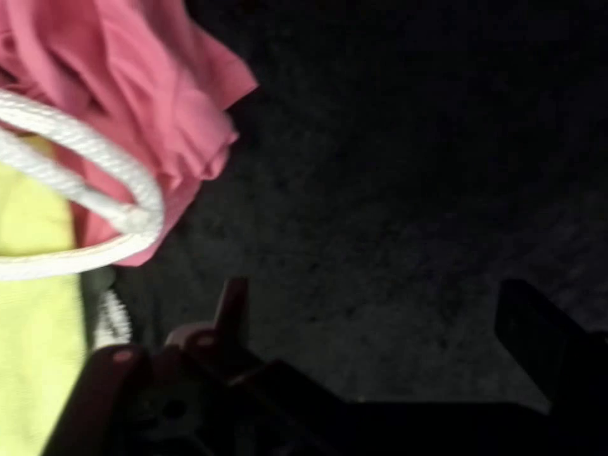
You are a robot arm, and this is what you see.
| 3D dist the surface at [221, 187] to the surface at [31, 177] | 106 mm |
| the surface at [149, 201] or the surface at [183, 243] farther away | the surface at [183, 243] |
| the surface at [221, 187] range from camera | 289 mm |
| the surface at [31, 177] z-depth | 221 mm |
